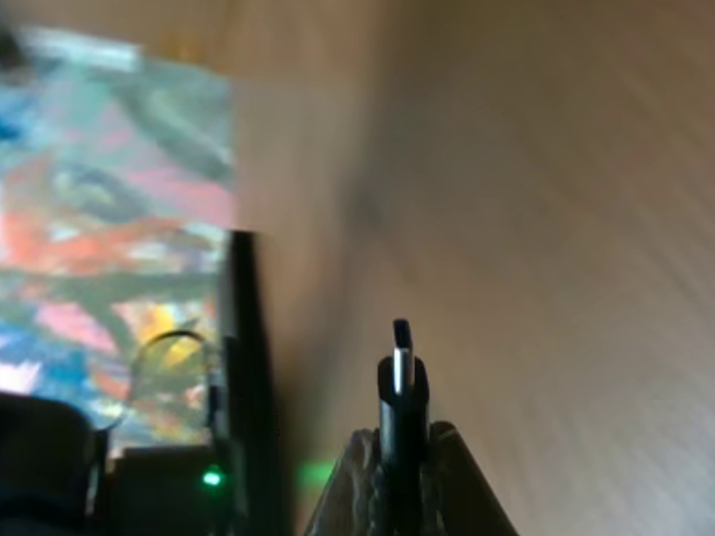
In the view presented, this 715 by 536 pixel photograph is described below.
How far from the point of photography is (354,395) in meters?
0.257

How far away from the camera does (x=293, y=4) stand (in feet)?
1.344

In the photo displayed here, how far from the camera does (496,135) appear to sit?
0.549 feet

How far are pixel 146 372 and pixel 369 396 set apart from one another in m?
1.170

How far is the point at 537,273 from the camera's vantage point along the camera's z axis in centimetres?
14.7

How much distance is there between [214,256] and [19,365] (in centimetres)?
48.4

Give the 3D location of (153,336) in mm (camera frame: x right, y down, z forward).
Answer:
(-405, 136, 1219)

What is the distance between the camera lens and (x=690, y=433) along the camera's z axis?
10.4 cm

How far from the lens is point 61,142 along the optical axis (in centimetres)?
85.1

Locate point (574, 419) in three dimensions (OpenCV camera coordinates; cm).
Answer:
(4.9, 3.4, 13.2)

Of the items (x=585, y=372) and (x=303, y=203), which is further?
(x=303, y=203)

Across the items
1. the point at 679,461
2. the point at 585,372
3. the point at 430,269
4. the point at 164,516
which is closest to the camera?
the point at 679,461

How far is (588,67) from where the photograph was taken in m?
0.134

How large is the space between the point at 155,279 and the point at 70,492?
81.5cm

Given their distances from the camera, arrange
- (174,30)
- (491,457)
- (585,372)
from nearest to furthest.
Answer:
(585,372) < (491,457) < (174,30)

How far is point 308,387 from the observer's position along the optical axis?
0.318 metres

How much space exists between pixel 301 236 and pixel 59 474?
0.177m

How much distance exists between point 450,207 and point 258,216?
300 millimetres

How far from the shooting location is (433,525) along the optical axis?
6.5 cm

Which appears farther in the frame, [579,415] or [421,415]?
[579,415]

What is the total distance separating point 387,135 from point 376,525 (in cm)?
19.3

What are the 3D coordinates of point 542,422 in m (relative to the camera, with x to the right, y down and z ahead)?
(0.045, 0.037, 0.142)

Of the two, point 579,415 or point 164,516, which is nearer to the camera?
point 579,415
